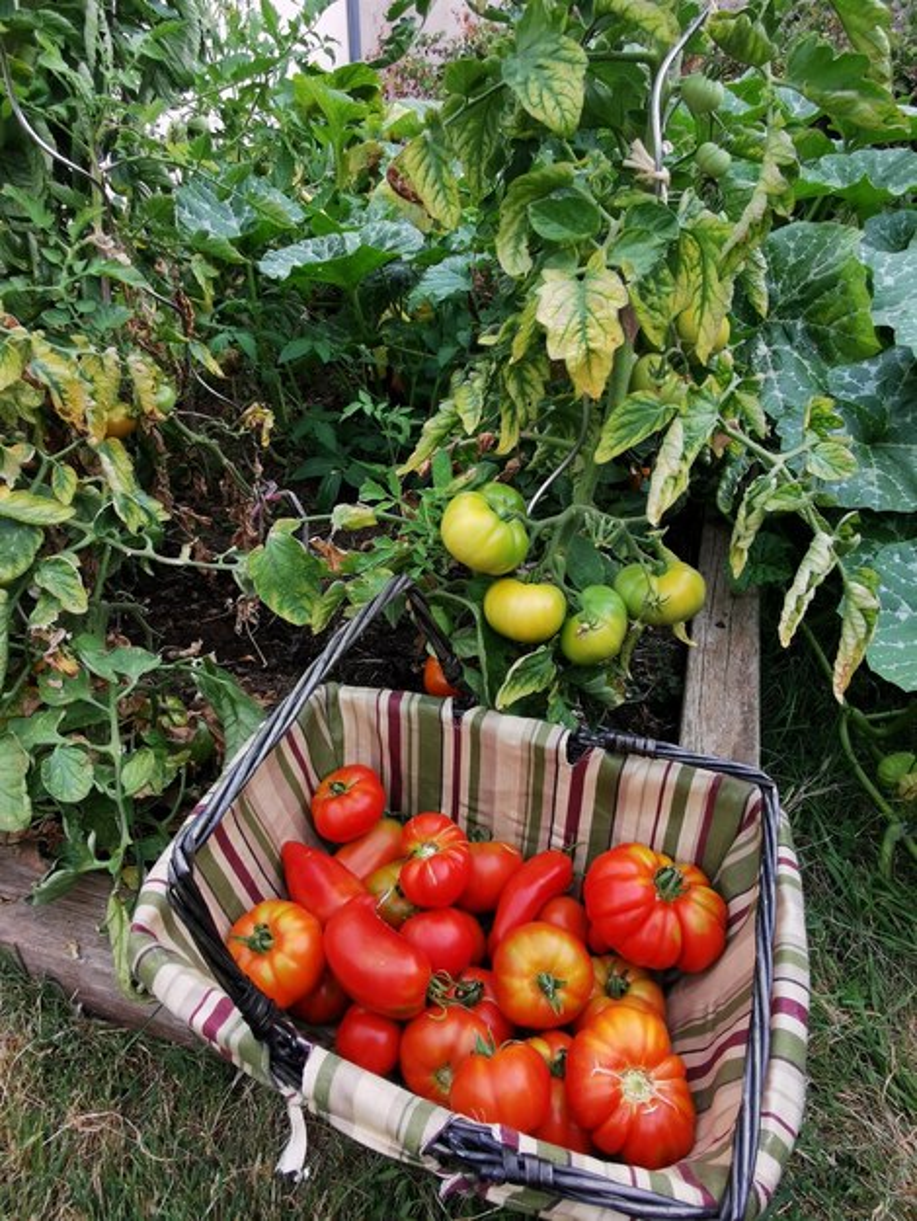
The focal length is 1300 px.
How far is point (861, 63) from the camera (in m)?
0.768
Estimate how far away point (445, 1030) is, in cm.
82.0
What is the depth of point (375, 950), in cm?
82.7
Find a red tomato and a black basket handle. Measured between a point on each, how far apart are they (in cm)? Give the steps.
Red tomato: at (631, 1089), depth: about 77.9 cm
Black basket handle: at (227, 794), depth: about 78.8 cm
Gap across the image: about 30.0 cm
Depth gap = 78.8 - 77.9 = 0.9 cm
Straight-line distance = sqrt(gap across the image^2 + depth gap^2) = sqrt(30.0^2 + 0.9^2) = 30.0 cm
